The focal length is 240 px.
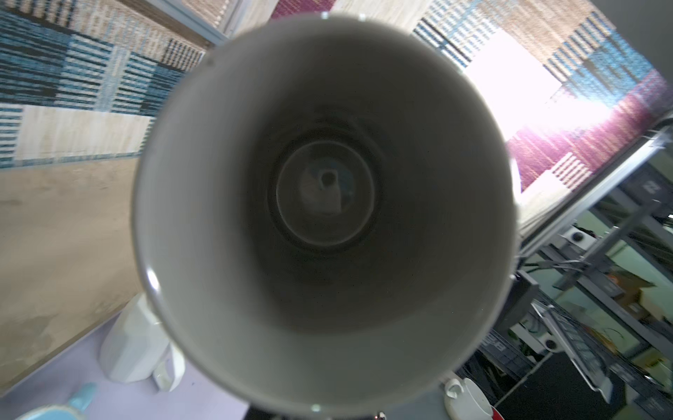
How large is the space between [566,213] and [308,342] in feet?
2.79

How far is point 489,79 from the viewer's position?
58.2 cm

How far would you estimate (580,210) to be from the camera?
0.61 m

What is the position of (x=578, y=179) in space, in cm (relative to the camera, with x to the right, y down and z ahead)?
(66.7, -5.7, 61.3)

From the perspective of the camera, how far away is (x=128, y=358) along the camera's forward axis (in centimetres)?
29.2

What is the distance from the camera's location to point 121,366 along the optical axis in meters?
0.30

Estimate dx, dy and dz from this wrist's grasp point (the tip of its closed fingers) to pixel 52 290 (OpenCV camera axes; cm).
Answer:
(-38.5, 6.7, 24.2)

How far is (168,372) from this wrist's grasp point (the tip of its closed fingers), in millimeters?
363

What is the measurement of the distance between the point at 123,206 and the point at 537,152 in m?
1.00

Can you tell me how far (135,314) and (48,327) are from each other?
135 millimetres

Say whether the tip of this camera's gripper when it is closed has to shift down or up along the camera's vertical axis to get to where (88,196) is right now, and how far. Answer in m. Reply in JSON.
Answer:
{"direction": "up", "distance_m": 0.063}

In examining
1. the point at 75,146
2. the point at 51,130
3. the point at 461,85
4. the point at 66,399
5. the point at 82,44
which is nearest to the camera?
the point at 461,85

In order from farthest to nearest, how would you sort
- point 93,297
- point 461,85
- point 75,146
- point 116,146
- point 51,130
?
point 116,146
point 75,146
point 51,130
point 93,297
point 461,85

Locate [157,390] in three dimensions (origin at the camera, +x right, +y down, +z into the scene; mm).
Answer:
(-230, 246, 329)

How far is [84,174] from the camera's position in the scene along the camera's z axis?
0.51 meters

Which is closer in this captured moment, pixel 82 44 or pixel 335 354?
pixel 335 354

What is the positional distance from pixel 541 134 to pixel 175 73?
964 millimetres

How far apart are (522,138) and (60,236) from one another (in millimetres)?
998

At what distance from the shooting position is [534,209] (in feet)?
2.13

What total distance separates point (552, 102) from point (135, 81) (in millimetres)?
1006

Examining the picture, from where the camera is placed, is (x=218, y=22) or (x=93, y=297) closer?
(x=93, y=297)

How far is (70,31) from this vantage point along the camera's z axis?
1.314 feet

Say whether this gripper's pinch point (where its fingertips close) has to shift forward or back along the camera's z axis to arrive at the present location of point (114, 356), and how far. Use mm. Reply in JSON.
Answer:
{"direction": "forward", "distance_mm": 203}

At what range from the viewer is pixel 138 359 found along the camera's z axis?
0.29 meters

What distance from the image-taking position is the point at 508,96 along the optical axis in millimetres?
585

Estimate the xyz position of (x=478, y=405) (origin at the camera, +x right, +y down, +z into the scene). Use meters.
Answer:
(0.432, 0.526, 0.651)

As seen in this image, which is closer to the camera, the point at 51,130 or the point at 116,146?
the point at 51,130
